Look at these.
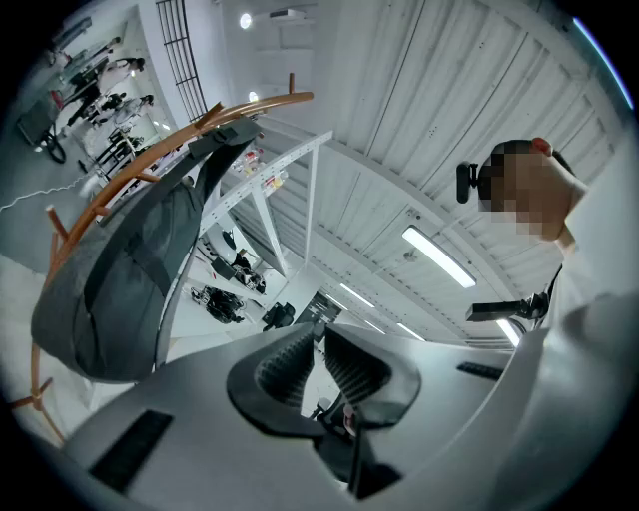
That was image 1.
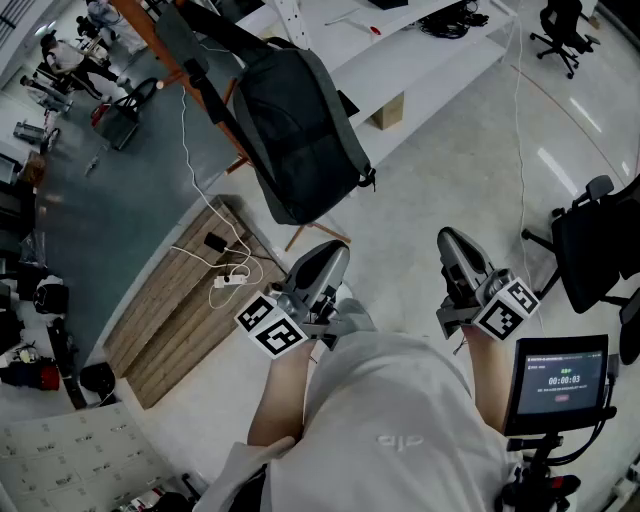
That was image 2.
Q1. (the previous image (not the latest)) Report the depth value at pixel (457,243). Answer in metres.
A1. ~1.43 m

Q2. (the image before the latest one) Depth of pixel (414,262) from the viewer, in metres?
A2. ~2.50 m

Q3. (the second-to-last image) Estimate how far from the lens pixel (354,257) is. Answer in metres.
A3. ~3.36 m

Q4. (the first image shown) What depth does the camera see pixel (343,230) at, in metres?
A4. ~3.11 m

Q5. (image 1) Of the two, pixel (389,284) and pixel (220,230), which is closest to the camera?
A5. pixel (220,230)

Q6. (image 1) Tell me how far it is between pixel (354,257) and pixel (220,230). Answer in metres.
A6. ~2.81 m

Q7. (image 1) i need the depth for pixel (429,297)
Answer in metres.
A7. ~2.97 m

